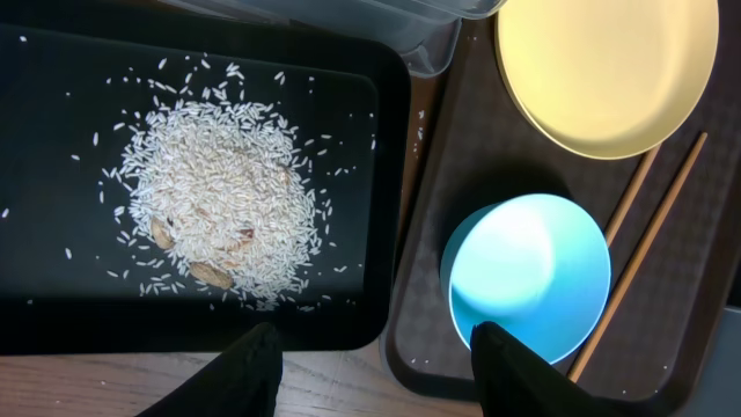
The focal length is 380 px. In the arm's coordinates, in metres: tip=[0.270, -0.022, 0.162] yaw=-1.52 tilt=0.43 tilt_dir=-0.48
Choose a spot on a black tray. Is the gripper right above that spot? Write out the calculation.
Black tray: pixel (78, 311)
Where the gripper would land: (316, 235)
Offset right in the picture: about -0.148 m
Offset up in the picture: about -0.045 m
Picture right, in the arm's axes = (cos(yaw), sin(yaw)) = (cos(-1.52), sin(-1.52)) = (0.051, -0.999)
Picture up, in the arm's axes = (-sin(yaw), cos(yaw)) = (0.999, 0.051)
Move = offset right * picture right + offset up * picture up = -0.148 * (0.051, -0.999) + (-0.045) * (0.999, 0.051) = (-0.053, 0.146) m
New position = tip + move = (0.270, -0.022) + (-0.053, 0.146) = (0.217, 0.124) m
Distance to move = sqrt((-0.053)^2 + 0.146^2) = 0.155 m
Lined up (within 0.02 m)? 0.155 >= 0.02, so no
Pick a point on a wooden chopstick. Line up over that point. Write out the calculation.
Wooden chopstick: pixel (657, 220)
Where the gripper would land: (316, 235)
Offset right in the picture: about 0.288 m
Offset up in the picture: about 0.005 m
Picture right, in the arm's axes = (cos(yaw), sin(yaw)) = (cos(-1.52), sin(-1.52)) = (0.051, -0.999)
Picture up, in the arm's axes = (-sin(yaw), cos(yaw)) = (0.999, 0.051)
Move = offset right * picture right + offset up * picture up = 0.288 * (0.051, -0.999) + 0.005 * (0.999, 0.051) = (0.020, -0.287) m
New position = tip + move = (0.270, -0.022) + (0.020, -0.287) = (0.290, -0.309) m
Distance to move = sqrt(0.020^2 + (-0.287)^2) = 0.288 m
Lined up before moving (within 0.02 m)? 0.288 >= 0.02, so no
